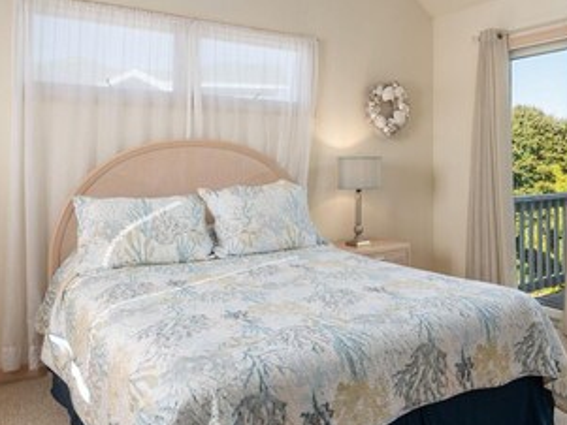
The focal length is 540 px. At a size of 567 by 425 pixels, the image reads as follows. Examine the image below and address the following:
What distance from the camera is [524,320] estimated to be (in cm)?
205

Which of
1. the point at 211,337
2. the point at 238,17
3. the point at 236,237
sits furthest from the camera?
the point at 238,17

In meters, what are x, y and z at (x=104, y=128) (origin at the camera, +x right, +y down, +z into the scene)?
(-1.02, -0.51, 3.35)

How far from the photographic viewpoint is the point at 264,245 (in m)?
3.12

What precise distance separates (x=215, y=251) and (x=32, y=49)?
148cm

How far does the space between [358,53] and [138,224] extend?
2272 mm

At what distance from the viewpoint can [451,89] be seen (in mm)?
4444

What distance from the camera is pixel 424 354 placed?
1820 mm

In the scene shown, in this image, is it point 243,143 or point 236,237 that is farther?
point 243,143

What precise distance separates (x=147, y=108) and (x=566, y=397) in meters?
2.75

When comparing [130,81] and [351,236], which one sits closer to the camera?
[130,81]

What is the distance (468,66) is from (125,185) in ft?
9.24

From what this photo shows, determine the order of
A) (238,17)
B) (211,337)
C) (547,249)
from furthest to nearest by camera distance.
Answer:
1. (547,249)
2. (238,17)
3. (211,337)

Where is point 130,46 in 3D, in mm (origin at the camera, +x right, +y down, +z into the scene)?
(-893, -1013, 3356)

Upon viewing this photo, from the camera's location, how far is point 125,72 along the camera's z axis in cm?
336

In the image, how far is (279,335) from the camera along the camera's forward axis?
5.73ft

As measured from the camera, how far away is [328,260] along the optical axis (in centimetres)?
286

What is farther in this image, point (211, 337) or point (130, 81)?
point (130, 81)

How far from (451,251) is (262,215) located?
2.11m

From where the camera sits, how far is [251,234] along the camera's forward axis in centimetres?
310

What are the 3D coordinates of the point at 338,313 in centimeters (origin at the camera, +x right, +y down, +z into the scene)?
(20, 35, 195)

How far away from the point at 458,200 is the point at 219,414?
347cm

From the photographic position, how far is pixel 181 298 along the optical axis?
2.22 metres
